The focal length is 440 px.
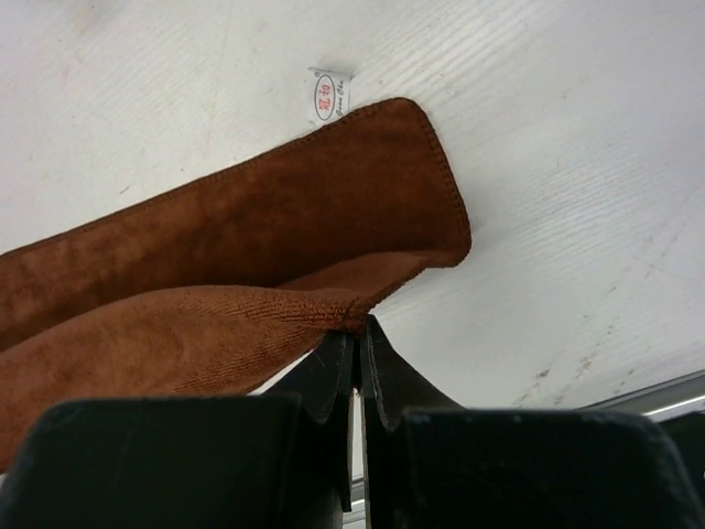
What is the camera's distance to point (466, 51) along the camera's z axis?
223 mm

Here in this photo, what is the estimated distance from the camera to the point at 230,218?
0.282m

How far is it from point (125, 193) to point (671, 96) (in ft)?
1.085

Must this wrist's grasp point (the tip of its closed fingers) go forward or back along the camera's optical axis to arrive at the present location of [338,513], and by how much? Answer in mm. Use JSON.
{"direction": "back", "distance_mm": 71}

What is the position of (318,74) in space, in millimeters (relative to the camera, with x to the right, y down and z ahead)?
(-24, -111, 244)

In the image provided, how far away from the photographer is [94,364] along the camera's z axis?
0.248 meters

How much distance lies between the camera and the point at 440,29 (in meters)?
0.222

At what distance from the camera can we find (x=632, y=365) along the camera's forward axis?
256 mm

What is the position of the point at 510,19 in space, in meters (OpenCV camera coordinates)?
(0.074, -0.125, 0.213)

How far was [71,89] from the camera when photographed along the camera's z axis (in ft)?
0.933

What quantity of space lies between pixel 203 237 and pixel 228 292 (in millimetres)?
105

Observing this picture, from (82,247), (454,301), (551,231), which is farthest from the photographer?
(82,247)

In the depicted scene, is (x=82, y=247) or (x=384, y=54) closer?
(x=384, y=54)

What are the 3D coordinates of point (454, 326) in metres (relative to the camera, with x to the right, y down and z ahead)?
(0.059, 0.035, 0.275)

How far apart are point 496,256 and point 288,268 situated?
0.129m

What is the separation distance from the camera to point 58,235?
32.7 centimetres

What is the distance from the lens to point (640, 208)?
22.7cm

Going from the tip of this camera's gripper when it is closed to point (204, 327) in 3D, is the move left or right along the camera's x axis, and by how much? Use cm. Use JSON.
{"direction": "left", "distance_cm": 7.6}

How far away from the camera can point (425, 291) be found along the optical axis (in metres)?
0.272

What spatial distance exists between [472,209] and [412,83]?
0.077m

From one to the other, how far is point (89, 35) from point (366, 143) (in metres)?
0.190

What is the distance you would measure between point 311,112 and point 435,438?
0.246m

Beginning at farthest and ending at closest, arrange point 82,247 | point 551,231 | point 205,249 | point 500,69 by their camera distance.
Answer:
point 82,247
point 205,249
point 551,231
point 500,69

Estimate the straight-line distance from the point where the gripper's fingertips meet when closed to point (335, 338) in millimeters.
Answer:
35

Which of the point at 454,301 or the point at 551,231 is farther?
the point at 454,301

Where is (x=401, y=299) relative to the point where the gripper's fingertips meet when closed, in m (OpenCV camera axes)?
(0.027, 0.000, 0.128)
